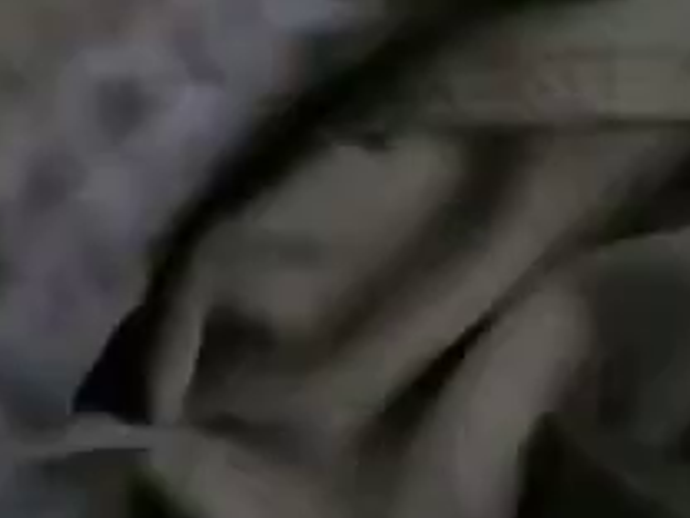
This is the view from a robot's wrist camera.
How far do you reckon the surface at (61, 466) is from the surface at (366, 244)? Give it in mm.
34
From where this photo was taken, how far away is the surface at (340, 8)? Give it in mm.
102
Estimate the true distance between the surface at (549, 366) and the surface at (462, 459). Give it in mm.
12
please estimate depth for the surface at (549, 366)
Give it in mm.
100
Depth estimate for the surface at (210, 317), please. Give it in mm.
100
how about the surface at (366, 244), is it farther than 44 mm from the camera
yes
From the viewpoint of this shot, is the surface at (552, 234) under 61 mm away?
no
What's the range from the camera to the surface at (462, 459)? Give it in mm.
98
